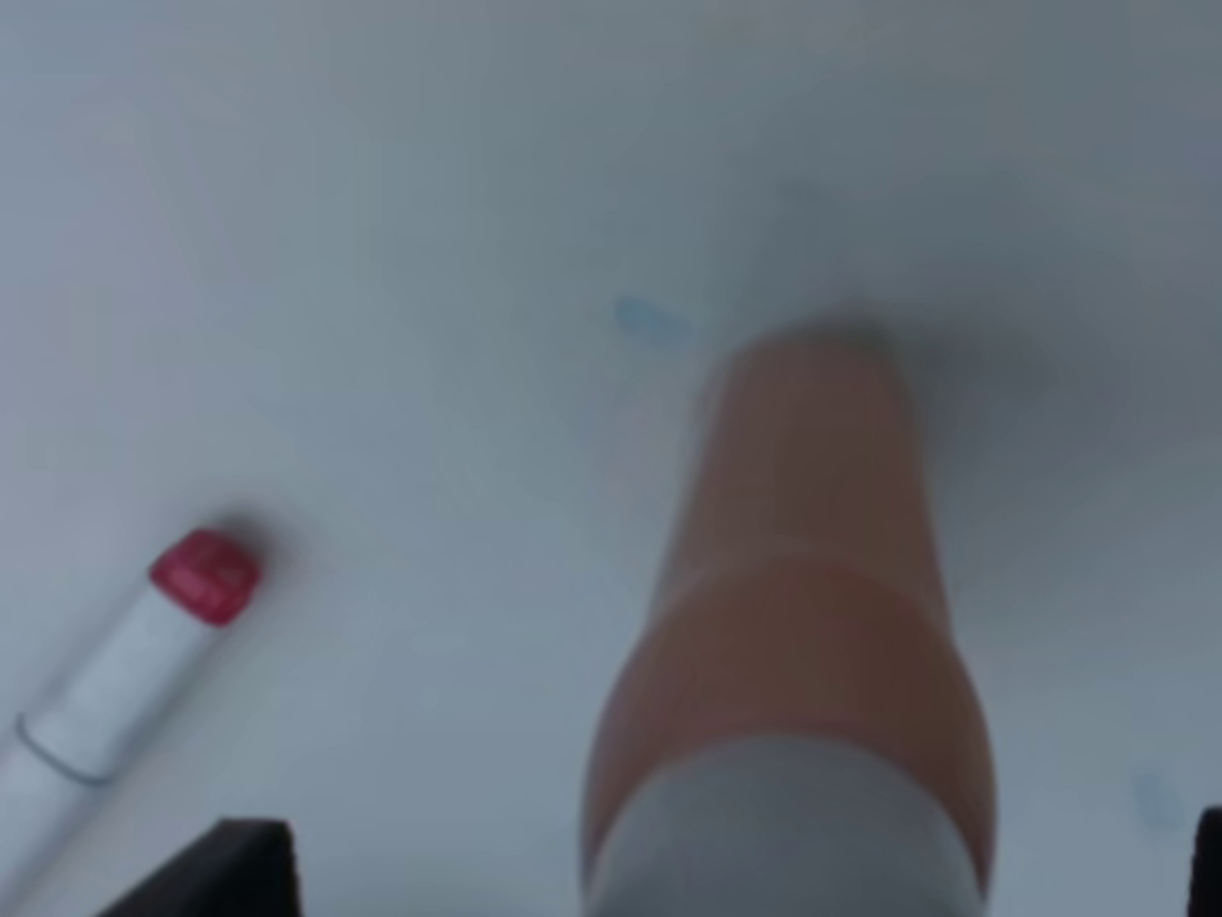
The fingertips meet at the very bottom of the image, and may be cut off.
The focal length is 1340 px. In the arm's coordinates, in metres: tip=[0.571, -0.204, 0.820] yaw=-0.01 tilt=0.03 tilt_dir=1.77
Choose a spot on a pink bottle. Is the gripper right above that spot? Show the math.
Pink bottle: pixel (804, 517)
Where the gripper would land: (729, 515)
Gap right in the image: about 0.006 m
Gap up in the image: about 0.025 m
Image right, in the arm's axes = (cos(yaw), sin(yaw)) = (cos(-0.01), sin(-0.01)) = (1.000, -0.010)
Image up, in the arm's axes = (-sin(yaw), cos(yaw)) = (0.010, 1.000)
Move = gap right * image right + gap up * image up = 0.006 * (1.000, -0.010) + 0.025 * (0.010, 1.000) = (0.006, 0.025) m
Target = tip + move = (0.571, -0.204) + (0.006, 0.025) = (0.577, -0.179) m
Length of the move = sqrt(0.006^2 + 0.025^2) = 0.026 m
Lined up (within 0.02 m)? 0.026 >= 0.02, so no
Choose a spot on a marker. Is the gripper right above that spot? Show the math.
Marker: pixel (67, 746)
Where the gripper would land: (729, 515)
Gap right in the image: about -0.109 m
Gap up in the image: about -0.038 m
Image right, in the arm's axes = (cos(yaw), sin(yaw)) = (cos(-0.01), sin(-0.01)) = (1.000, -0.010)
Image up, in the arm's axes = (-sin(yaw), cos(yaw)) = (0.010, 1.000)
Move = gap right * image right + gap up * image up = -0.109 * (1.000, -0.010) + (-0.038) * (0.010, 1.000) = (-0.109, -0.037) m
Target = tip + move = (0.571, -0.204) + (-0.109, -0.037) = (0.462, -0.241) m
Length of the move = sqrt((-0.109)^2 + (-0.037)^2) = 0.115 m
Lined up (within 0.02 m)? 0.115 >= 0.02, so no
